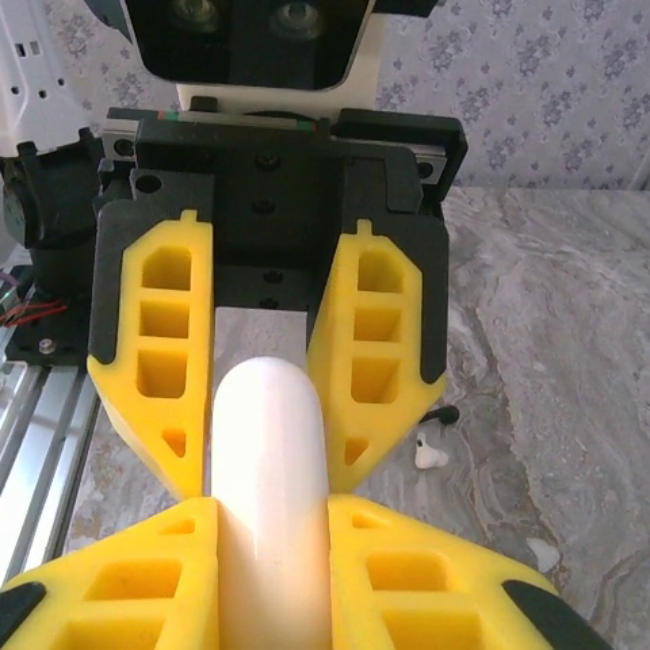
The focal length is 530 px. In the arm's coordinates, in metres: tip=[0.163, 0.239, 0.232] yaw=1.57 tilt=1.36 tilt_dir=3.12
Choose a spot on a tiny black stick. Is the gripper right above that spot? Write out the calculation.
Tiny black stick: at (444, 413)
Going straight down, the gripper lands at: (273, 525)
Offset right in the picture: about 0.147 m
Offset up in the picture: about 0.217 m
Picture right, in the arm's axes = (cos(yaw), sin(yaw)) = (cos(1.57), sin(1.57)) = (0.001, 1.000)
Picture up, in the arm's axes = (-sin(yaw), cos(yaw)) = (-1.000, 0.001)
Move = offset right * picture right + offset up * picture up = 0.147 * (0.001, 1.000) + 0.217 * (-1.000, 0.001) = (-0.217, 0.147) m
Target = tip + move = (0.163, 0.239) + (-0.217, 0.147) = (-0.054, 0.386) m
Length of the move = sqrt((-0.217)^2 + 0.147^2) = 0.262 m
Lined up (within 0.02 m)? 0.262 >= 0.02, so no
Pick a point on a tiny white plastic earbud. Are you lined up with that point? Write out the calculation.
Tiny white plastic earbud: at (427, 454)
Going straight down, the gripper lands at: (273, 525)
Offset right in the picture: about 0.123 m
Offset up in the picture: about 0.176 m
Picture right, in the arm's axes = (cos(yaw), sin(yaw)) = (cos(1.57), sin(1.57)) = (0.001, 1.000)
Picture up, in the arm's axes = (-sin(yaw), cos(yaw)) = (-1.000, 0.001)
Move = offset right * picture right + offset up * picture up = 0.123 * (0.001, 1.000) + 0.176 * (-1.000, 0.001) = (-0.176, 0.123) m
Target = tip + move = (0.163, 0.239) + (-0.176, 0.123) = (-0.013, 0.362) m
Length of the move = sqrt((-0.176)^2 + 0.123^2) = 0.215 m
Lined up (within 0.02 m)? 0.215 >= 0.02, so no
